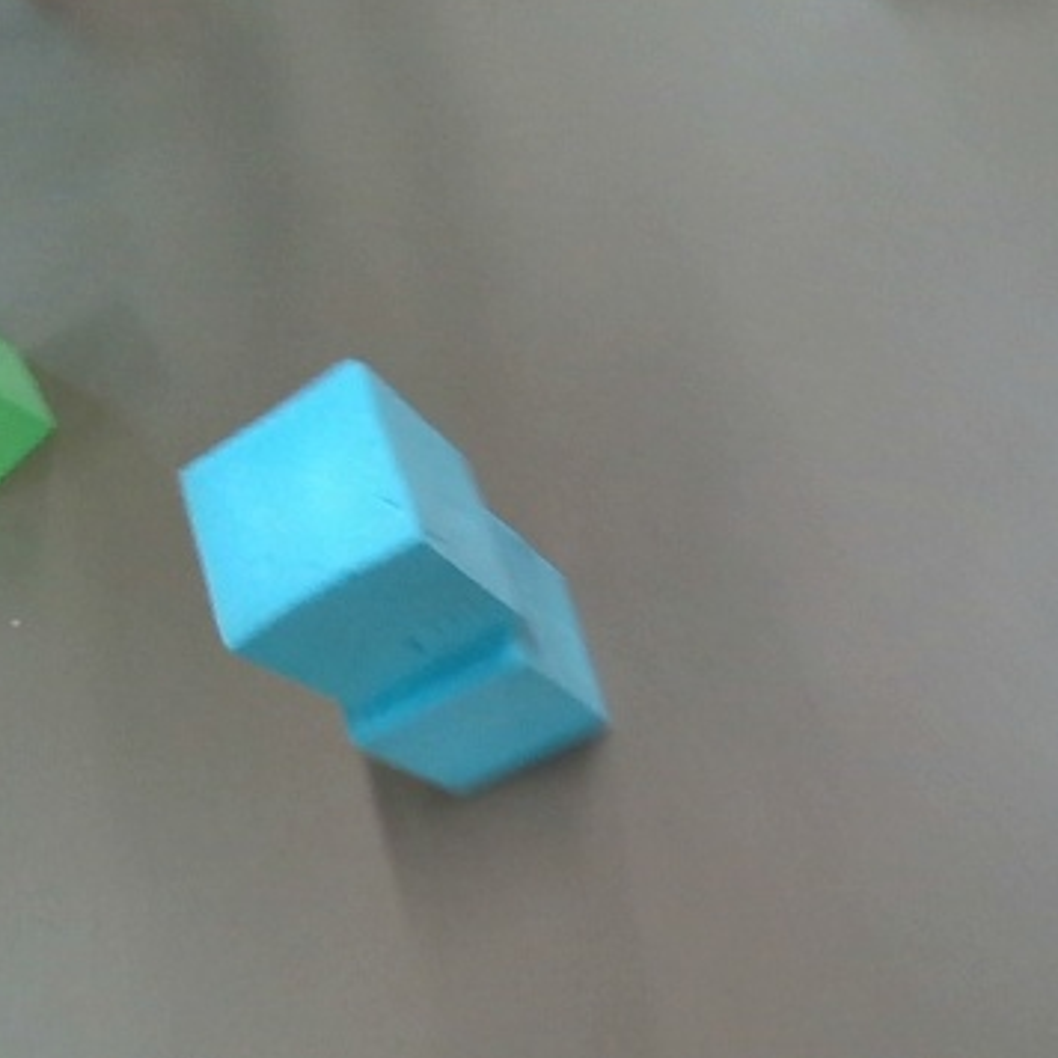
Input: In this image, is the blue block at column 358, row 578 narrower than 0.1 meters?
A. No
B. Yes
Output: B.
